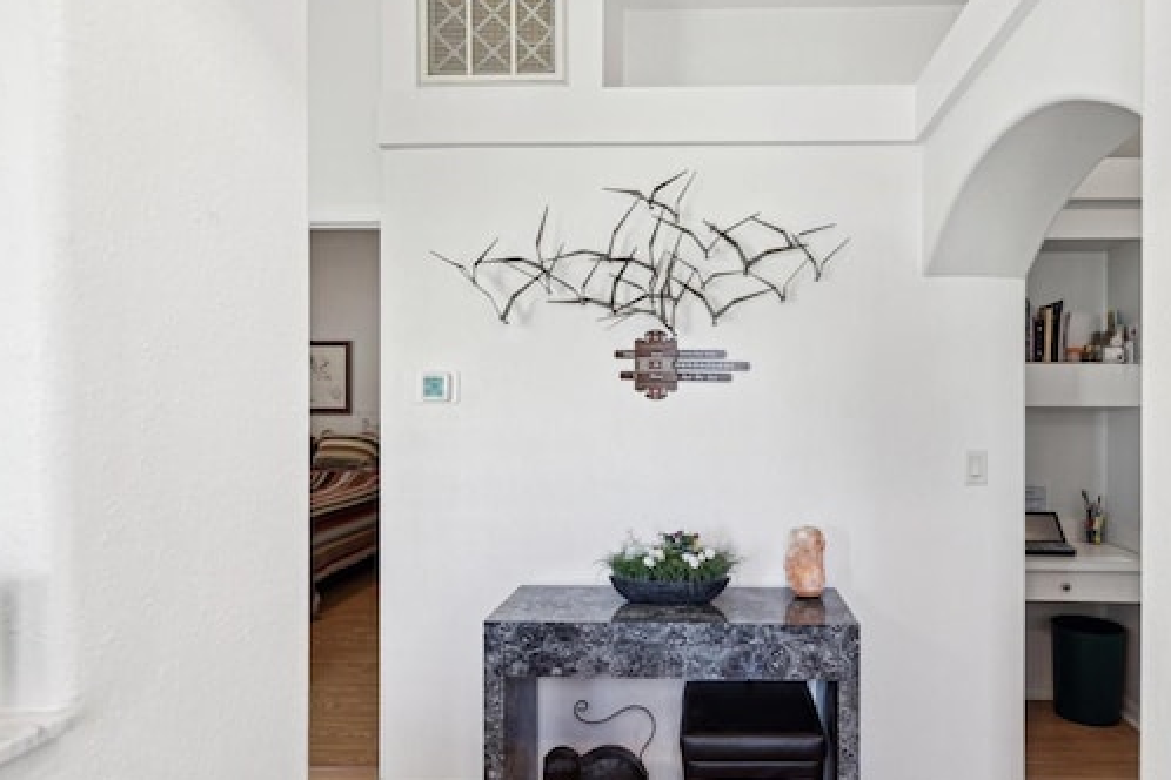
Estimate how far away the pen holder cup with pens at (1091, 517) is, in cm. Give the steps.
Edges: (1092, 493), (1096, 545)
Physical size ≈ 22.5 cm
Size in the image = √((1096 − 1092)² + (545 − 493)²) = 52 px
Focal length ≈ 810 px
Distance from the camera = focal length × physical size ÷ size in the image = 810 × 22.5 ÷ 52 = 350.5 cm
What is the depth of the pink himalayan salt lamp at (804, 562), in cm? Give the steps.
Edges: (805, 525), (805, 599)
Physical size ≈ 23.6 cm
Size in the image = 599 − 525 = 74 px
Distance from the camera = focal length × physical size ÷ size in the image = 810 × 23.6 ÷ 74 = 258.3 cm
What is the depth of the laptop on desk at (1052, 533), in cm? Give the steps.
Edges: (1024, 549), (1076, 550)
Physical size ≈ 21.3 cm
Size in the image = √((1076 − 1024)² + (550 − 549)²) = 52 px
Distance from the camera = focal length × physical size ÷ size in the image = 810 × 21.3 ÷ 52 = 331.8 cm
